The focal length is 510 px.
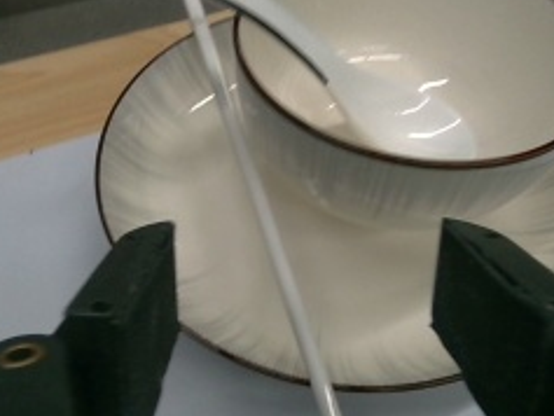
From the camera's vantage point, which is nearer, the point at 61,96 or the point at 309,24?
the point at 309,24

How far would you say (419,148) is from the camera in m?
0.195

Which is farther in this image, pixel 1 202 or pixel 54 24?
pixel 54 24

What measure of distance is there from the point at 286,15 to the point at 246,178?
0.215ft

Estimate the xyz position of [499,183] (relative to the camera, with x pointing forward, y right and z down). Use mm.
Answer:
(140, 60, -6)

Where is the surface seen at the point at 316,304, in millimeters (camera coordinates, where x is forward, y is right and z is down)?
(178, 14, 34)

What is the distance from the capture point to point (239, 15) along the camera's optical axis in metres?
0.161

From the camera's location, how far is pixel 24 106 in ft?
0.881

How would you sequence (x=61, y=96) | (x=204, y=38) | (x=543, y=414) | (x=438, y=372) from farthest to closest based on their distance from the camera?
1. (x=61, y=96)
2. (x=204, y=38)
3. (x=438, y=372)
4. (x=543, y=414)

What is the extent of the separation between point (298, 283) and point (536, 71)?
11.1cm

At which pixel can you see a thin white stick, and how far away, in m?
(279,260), 0.182 m

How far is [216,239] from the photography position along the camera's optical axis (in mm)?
189

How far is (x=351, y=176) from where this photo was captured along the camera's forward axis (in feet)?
0.459

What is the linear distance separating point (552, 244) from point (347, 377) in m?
0.089

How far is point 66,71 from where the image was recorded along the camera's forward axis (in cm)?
28.7

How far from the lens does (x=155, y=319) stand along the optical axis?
3.16 inches

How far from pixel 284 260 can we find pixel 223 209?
1.35 inches

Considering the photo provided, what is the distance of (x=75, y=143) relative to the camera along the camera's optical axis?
0.743 ft

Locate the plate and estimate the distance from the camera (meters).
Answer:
(206, 160), 0.211 meters

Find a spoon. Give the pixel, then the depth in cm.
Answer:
[368, 89], 19.1 cm

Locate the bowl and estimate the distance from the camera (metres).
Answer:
(424, 78), 0.206 metres
